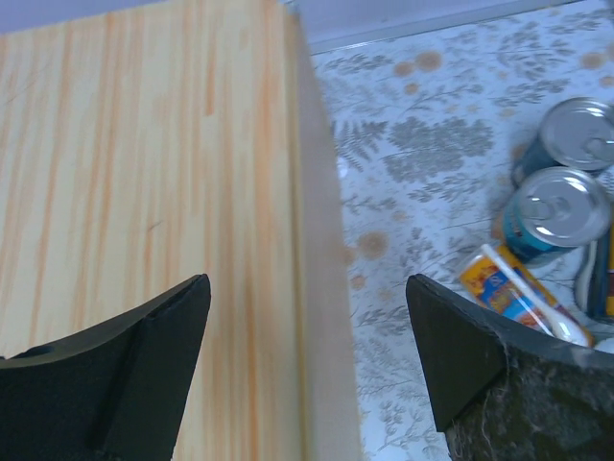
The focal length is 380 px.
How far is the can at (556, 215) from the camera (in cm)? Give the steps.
Physical size ≈ 10.8 cm
Opposite edges: (518, 257), (592, 178)
Apparent size = √((592 − 518)² + (257 − 178)²) = 108 px
Depth = focal length × physical size / apparent size = 380 × 10.8 / 108 = 38.0 cm
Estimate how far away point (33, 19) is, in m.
0.565
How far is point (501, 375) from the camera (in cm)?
7.7
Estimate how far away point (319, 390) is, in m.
0.214
